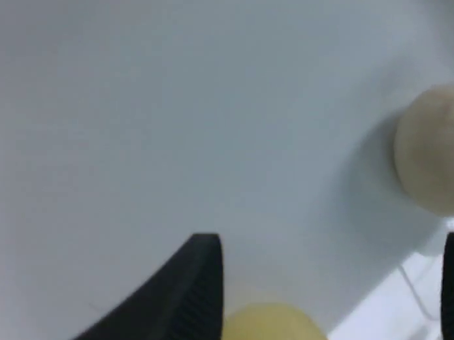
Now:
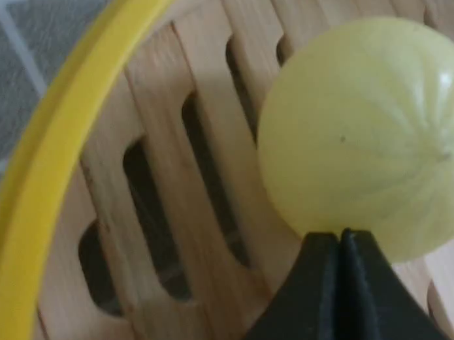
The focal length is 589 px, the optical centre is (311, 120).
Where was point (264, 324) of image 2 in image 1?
on the gripper
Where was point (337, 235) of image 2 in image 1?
on the gripper
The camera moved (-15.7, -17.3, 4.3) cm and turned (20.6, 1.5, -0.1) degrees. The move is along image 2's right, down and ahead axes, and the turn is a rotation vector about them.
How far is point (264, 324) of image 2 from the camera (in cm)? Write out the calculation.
Match in image 1: it moves with the camera, so can't triangulate
Depth by eye ~ 8.2 cm
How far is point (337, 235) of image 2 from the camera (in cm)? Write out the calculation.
Match in image 1: it moves with the camera, so can't triangulate
Depth by eye ~ 11.5 cm
